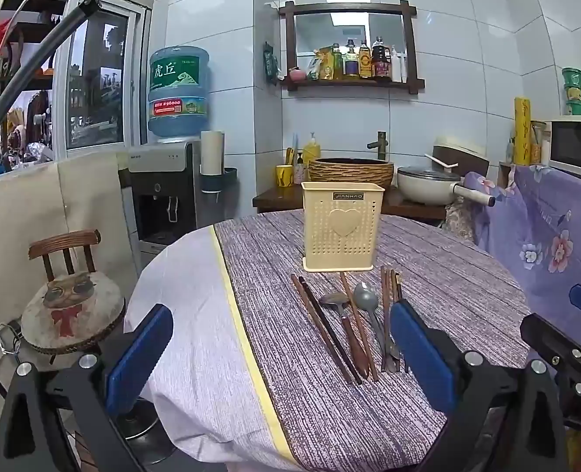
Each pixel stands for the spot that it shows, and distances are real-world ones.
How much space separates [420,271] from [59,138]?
3.783 ft

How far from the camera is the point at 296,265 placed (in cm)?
51.5

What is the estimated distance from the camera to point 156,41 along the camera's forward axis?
0.95 meters

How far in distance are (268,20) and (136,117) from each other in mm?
825

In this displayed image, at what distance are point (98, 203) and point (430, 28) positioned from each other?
186.7cm

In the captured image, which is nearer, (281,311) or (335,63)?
(281,311)

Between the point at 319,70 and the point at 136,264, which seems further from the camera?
the point at 319,70

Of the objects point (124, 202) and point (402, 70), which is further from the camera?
point (402, 70)

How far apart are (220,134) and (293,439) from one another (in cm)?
94.7

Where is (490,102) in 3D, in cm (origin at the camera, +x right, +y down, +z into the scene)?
(114.6, -73.8, 105.3)

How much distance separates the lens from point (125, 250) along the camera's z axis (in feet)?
3.31

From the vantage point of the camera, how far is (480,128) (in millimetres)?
1132

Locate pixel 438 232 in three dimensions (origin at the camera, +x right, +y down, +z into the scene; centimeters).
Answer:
(42.6, -0.6, 68.5)

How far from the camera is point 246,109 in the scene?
1048 millimetres

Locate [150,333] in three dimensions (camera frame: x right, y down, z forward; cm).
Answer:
(-5.0, 3.6, 8.3)

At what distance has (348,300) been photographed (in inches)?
15.53

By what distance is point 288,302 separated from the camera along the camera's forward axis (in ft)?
1.31

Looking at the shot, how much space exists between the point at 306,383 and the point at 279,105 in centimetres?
139.9

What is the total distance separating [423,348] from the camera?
0.255ft

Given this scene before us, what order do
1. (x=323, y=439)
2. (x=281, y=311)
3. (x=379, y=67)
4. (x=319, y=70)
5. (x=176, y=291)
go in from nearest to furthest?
(x=323, y=439) → (x=281, y=311) → (x=176, y=291) → (x=379, y=67) → (x=319, y=70)

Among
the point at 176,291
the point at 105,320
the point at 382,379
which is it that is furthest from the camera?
the point at 105,320

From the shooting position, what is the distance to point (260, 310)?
380mm

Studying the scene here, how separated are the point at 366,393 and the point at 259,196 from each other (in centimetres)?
101.2
